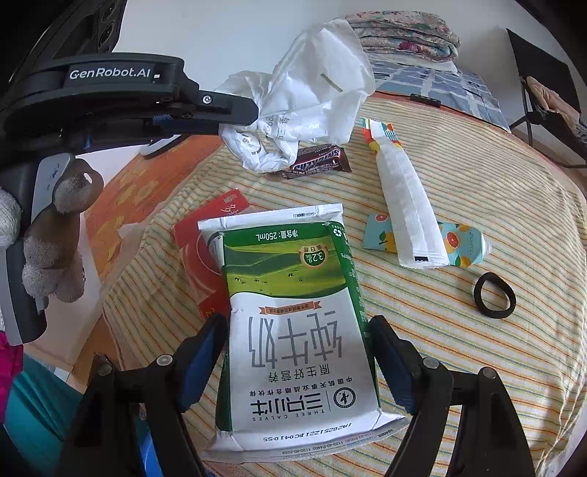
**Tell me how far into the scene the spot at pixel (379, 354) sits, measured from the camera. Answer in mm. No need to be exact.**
87

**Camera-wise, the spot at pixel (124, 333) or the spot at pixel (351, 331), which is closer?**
spot at pixel (351, 331)

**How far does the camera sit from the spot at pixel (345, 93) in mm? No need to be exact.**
121

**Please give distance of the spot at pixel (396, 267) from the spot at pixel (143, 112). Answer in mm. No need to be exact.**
188

